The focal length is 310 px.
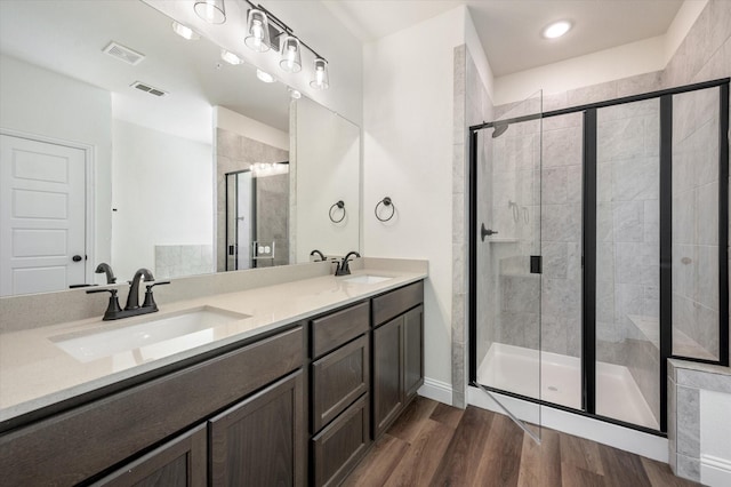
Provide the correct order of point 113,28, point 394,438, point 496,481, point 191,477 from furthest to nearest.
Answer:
1. point 394,438
2. point 496,481
3. point 113,28
4. point 191,477

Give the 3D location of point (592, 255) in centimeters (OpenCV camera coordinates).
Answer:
(144, 8, 198)

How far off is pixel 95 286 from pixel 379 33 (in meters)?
2.40

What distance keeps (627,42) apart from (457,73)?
1640 mm

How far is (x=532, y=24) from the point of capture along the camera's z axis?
226 cm

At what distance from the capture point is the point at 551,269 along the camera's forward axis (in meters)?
2.76

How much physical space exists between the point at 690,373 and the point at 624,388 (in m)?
0.80

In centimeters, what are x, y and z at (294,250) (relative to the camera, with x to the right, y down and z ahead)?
(-46, 5, 201)

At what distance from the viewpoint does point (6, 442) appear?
0.53 metres

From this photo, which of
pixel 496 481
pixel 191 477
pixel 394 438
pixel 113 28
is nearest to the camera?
pixel 191 477

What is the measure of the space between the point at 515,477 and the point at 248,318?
1.47 m

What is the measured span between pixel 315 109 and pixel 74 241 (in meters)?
1.54

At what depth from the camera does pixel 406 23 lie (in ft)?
7.35

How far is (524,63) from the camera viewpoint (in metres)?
2.83

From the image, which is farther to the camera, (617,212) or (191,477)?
(617,212)

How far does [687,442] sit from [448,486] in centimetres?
116

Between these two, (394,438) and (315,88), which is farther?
(315,88)

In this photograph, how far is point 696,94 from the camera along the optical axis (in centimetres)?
162

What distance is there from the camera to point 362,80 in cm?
252

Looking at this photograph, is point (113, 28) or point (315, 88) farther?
point (315, 88)

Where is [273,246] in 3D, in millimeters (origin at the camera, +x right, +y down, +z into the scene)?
(-548, 17, 1860)

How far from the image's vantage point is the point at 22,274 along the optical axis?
39.1 inches

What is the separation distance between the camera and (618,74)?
259 cm
